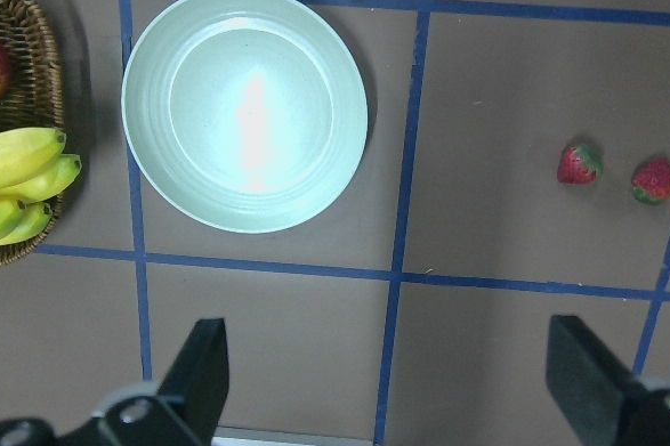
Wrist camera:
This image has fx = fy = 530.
The side of the gripper that the strawberry at 654,179 is on is the right.
Looking down the gripper's axis, the fingertips are behind the strawberry at 654,179 by 0.274 m.
